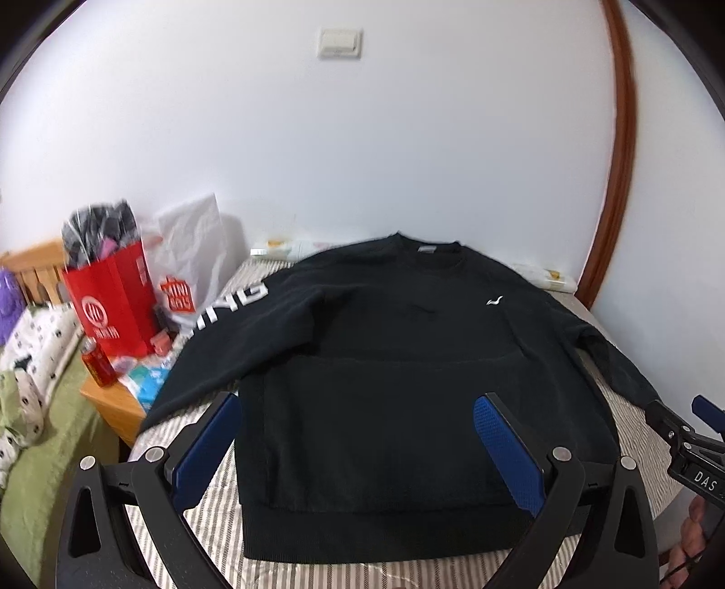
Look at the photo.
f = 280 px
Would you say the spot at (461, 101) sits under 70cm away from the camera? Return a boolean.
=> true
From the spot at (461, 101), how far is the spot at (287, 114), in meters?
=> 0.362m
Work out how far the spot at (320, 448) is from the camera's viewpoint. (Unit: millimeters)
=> 257mm
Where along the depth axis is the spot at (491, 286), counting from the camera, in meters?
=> 0.536m
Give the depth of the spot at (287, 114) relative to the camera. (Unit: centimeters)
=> 46.7cm
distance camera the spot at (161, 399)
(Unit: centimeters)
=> 27.5cm
